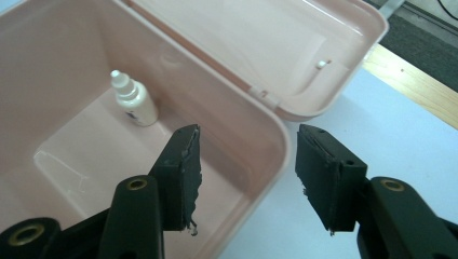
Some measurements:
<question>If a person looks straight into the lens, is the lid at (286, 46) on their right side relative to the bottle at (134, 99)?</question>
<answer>no</answer>
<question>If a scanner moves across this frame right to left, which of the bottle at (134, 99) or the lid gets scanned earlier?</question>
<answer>the lid</answer>
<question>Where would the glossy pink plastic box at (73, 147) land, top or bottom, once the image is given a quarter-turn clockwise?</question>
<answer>top</answer>
